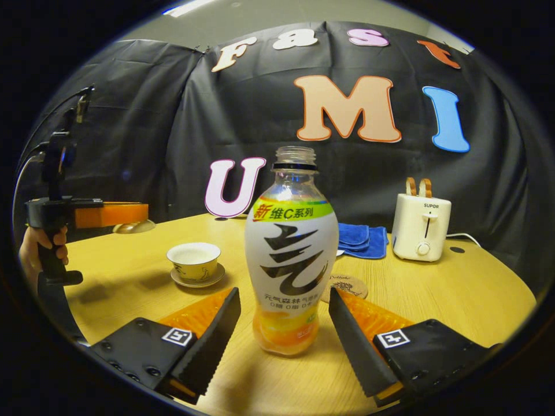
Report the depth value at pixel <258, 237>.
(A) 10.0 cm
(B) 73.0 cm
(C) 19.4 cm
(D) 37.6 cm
(A) 10.0 cm
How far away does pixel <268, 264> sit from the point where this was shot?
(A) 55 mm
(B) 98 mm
(B) 98 mm
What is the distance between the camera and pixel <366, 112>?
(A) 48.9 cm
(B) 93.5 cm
(A) 48.9 cm
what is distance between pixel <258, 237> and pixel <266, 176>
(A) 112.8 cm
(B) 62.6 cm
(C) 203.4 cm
(B) 62.6 cm
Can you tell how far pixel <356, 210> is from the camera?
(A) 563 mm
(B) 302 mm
(A) 563 mm
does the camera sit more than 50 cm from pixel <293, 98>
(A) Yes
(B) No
(A) Yes
